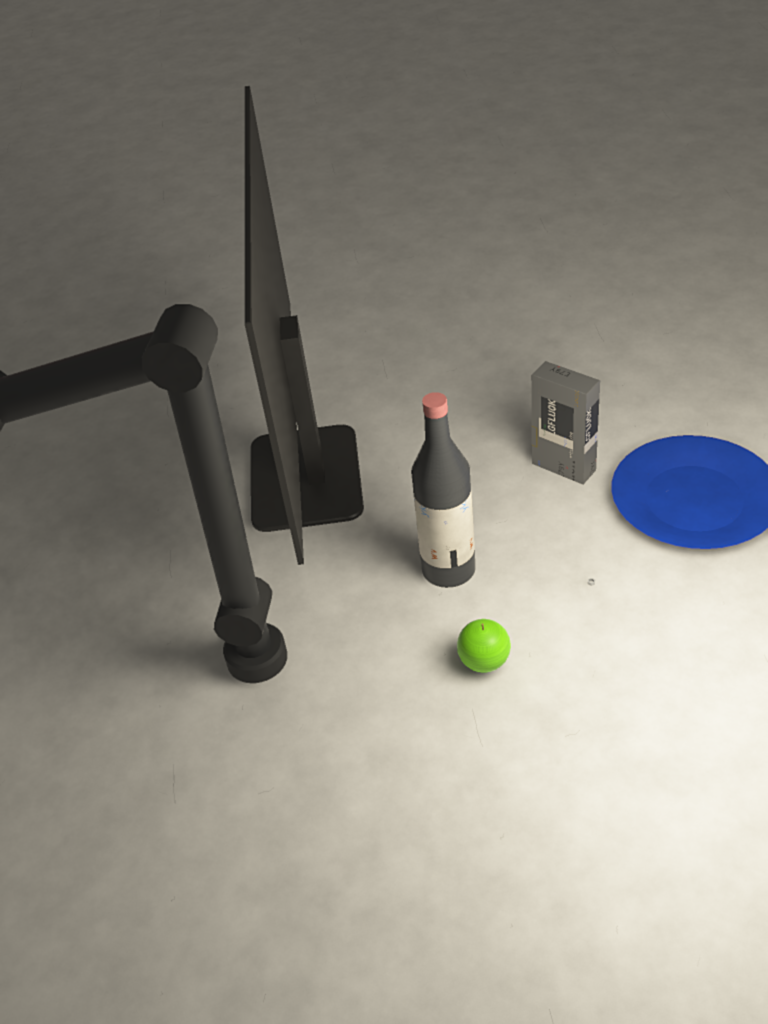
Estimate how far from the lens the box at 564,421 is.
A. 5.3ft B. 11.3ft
A
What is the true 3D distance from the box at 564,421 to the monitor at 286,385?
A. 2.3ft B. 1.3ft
B
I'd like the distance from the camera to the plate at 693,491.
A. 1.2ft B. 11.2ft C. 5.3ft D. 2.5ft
C
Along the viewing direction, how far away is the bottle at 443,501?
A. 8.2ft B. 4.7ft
B
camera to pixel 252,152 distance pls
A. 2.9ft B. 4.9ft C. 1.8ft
B
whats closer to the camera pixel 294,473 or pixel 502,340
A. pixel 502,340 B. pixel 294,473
B
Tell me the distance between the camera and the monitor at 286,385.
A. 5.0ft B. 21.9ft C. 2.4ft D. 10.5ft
A
